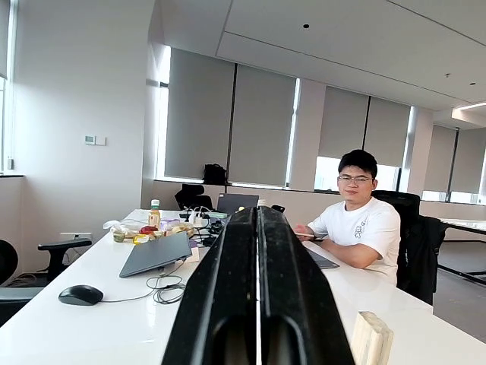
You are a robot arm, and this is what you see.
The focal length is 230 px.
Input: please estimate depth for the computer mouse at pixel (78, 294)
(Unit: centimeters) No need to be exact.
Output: about 60 centimeters
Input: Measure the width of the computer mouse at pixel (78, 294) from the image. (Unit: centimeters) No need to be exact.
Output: about 5 centimeters
